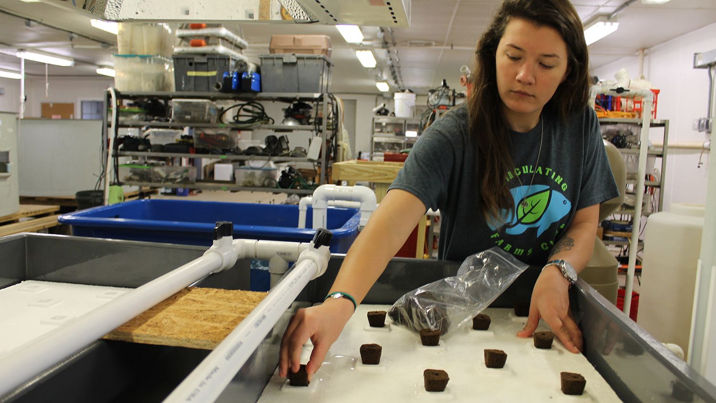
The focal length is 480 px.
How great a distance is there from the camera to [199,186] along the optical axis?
4719mm

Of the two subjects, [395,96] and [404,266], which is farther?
[395,96]

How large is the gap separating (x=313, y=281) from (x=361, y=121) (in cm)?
1402

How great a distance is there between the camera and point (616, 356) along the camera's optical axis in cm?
83

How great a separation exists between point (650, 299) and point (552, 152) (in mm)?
2290

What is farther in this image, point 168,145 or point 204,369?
point 168,145

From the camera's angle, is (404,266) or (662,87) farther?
(662,87)

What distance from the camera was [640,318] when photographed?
9.90 ft

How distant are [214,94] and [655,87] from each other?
6776 mm

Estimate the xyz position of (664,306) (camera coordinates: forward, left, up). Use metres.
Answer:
(2.79, -1.79, -0.61)

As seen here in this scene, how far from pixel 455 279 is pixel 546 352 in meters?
0.28

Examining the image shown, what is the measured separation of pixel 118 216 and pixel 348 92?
1291cm

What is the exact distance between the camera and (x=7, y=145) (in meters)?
4.03

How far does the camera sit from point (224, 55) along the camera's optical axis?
15.2 feet

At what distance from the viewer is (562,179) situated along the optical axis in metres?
1.17

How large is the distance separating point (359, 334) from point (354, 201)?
4.00ft

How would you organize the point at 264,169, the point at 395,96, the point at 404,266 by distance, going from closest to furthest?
1. the point at 404,266
2. the point at 264,169
3. the point at 395,96

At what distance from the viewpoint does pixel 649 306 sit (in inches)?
115

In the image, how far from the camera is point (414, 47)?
27.7 feet

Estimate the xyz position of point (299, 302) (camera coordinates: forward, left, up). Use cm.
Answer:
(103, 13, -22)

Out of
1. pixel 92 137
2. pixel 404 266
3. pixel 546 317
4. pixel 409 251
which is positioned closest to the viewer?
pixel 546 317

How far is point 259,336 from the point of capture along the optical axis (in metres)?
0.59

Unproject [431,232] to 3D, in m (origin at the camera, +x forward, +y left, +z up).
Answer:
(3.85, -0.59, -0.25)
